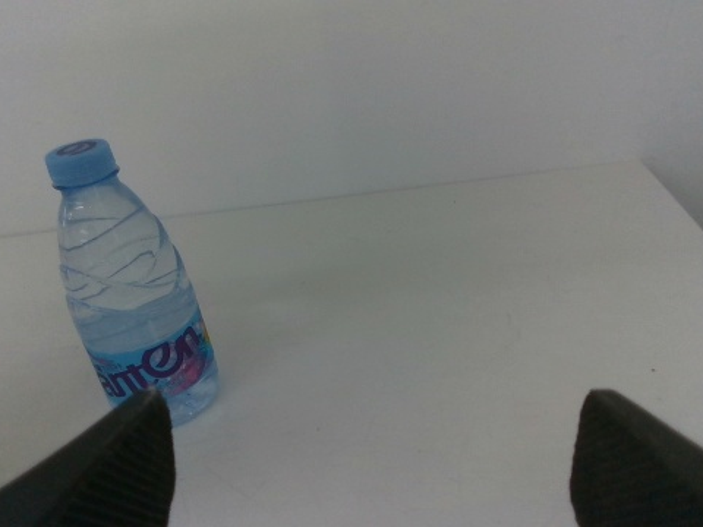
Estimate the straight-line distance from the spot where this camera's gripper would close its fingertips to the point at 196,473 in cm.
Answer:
25.3

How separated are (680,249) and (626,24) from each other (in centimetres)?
20.2

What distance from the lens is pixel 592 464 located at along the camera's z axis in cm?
11.2

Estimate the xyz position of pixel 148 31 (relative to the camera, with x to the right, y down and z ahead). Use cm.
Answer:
(-17.4, -19.9, 56.4)

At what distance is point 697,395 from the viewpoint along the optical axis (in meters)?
0.349

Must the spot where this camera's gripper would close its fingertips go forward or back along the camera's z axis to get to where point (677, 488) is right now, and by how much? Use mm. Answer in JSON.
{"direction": "back", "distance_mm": 32}

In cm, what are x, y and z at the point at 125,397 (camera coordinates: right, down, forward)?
(-12.6, 7.4, 36.4)

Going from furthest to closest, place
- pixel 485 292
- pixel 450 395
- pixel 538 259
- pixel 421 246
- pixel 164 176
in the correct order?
pixel 164 176, pixel 421 246, pixel 538 259, pixel 485 292, pixel 450 395

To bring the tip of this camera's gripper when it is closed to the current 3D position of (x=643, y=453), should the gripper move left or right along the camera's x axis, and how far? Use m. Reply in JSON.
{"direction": "right", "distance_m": 0.038}

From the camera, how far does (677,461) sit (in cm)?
9.0

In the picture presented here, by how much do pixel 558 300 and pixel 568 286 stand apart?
0.019 m

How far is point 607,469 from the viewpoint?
10.6cm

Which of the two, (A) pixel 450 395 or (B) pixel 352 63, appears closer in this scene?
(A) pixel 450 395

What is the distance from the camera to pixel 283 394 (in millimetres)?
392

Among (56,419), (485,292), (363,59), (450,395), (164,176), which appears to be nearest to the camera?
(450,395)

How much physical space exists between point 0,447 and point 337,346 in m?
0.210

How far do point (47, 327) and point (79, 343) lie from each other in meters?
0.045

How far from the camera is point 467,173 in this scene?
0.632 m

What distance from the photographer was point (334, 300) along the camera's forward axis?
1.580ft

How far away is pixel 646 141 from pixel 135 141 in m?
0.470

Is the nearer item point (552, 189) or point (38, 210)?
point (552, 189)

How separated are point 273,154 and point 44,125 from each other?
21.4 cm

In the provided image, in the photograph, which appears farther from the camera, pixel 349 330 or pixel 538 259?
pixel 538 259

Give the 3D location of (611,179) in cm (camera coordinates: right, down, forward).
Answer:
(23.2, -7.5, 60.3)

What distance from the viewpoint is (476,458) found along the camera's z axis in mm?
329

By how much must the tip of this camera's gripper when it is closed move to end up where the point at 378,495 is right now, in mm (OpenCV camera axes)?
(10, 78, 198)

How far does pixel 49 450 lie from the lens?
0.377 meters
